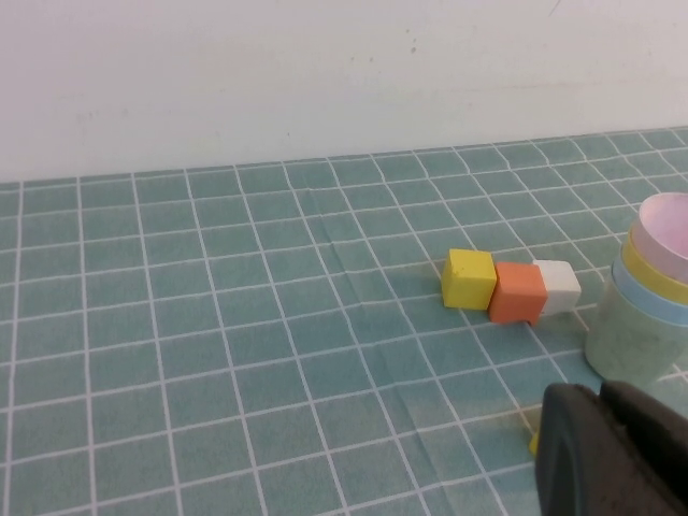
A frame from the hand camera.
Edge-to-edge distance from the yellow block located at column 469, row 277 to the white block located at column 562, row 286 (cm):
4.1
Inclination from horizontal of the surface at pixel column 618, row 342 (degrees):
83
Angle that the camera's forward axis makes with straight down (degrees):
49
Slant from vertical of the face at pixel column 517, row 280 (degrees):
89
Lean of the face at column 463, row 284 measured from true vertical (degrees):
1
